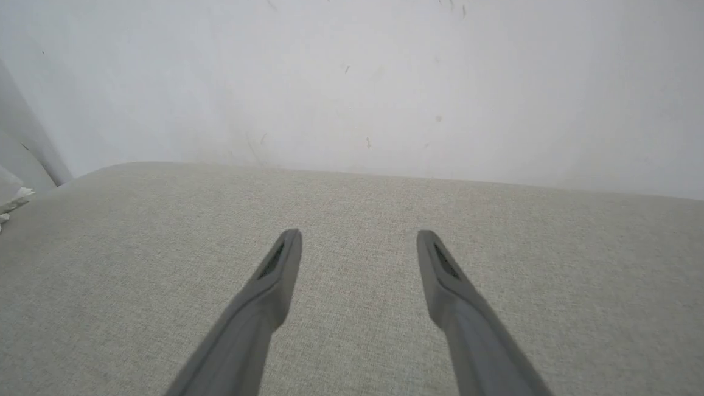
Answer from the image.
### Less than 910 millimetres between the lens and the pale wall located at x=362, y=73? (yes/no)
yes

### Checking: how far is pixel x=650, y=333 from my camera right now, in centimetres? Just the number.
18

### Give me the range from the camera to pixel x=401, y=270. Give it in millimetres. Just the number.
241

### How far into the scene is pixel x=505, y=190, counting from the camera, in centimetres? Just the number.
36

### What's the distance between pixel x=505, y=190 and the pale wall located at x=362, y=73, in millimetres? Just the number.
292

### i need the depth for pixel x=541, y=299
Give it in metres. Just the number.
0.21

